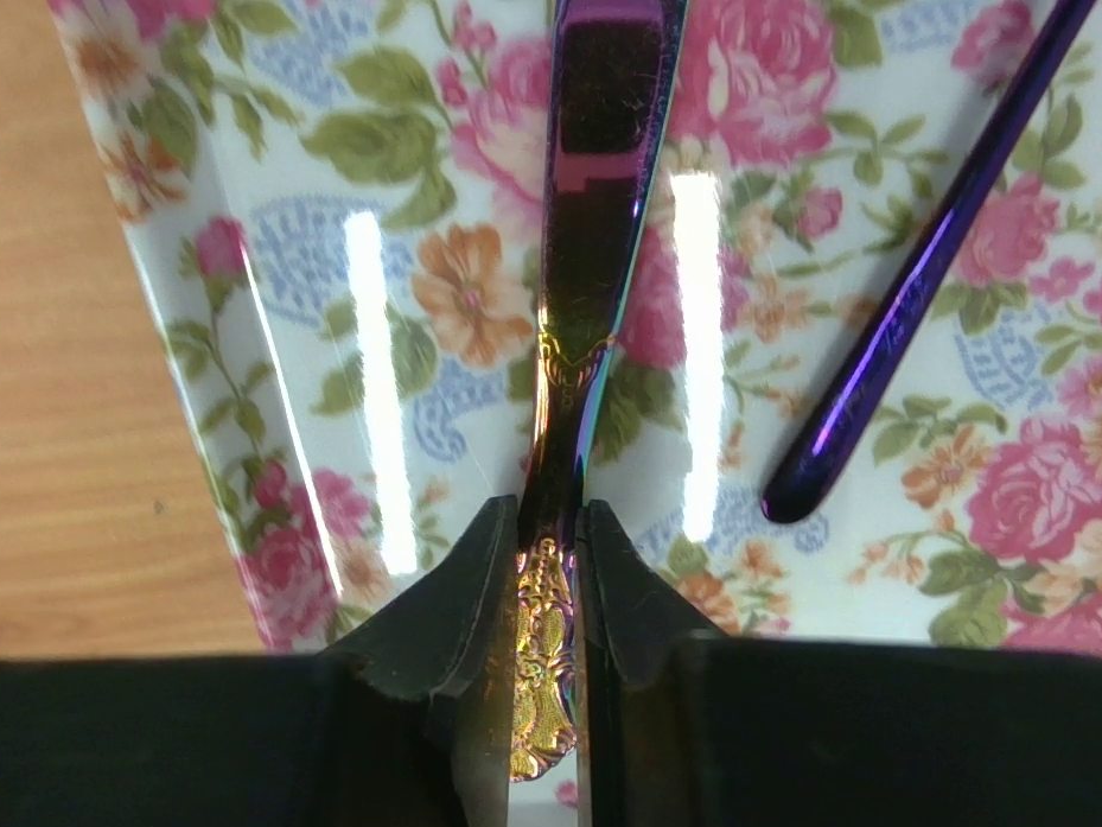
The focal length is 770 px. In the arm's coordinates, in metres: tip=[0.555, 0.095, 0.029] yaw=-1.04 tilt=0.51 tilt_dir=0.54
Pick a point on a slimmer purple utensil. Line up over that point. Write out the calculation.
Slimmer purple utensil: at (807, 472)
Going straight down, the gripper lands at: (538, 512)
Error right in the picture ≈ 0.052 m
Error up in the picture ≈ 0.007 m
Picture right, in the arm's axes = (cos(yaw), sin(yaw)) = (cos(-1.04), sin(-1.04)) = (0.506, -0.862)
Picture up, in the arm's axes = (-sin(yaw), cos(yaw)) = (0.862, 0.506)
Move = error right · picture right + error up · picture up = 0.052 · (0.506, -0.862) + 0.007 · (0.862, 0.506) = (0.032, -0.041) m
New position = tip + move = (0.555, 0.095) + (0.032, -0.041) = (0.587, 0.054) m
Distance to move = √(0.032² + (-0.041)²) = 0.052 m
Lined up to begin with (within 0.02 m)? 0.052 ≥ 0.02, so no
